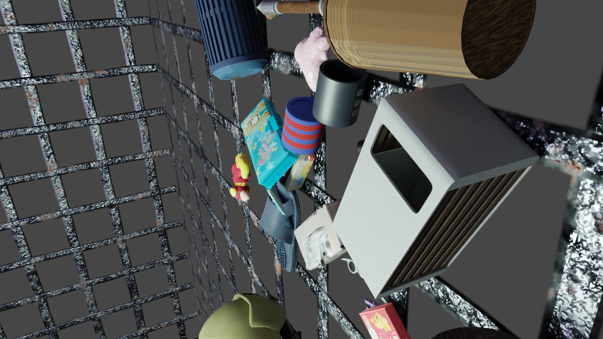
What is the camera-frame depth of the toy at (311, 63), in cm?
71.1
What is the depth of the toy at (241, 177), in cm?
125.1
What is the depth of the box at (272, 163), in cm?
92.9
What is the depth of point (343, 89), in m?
0.630
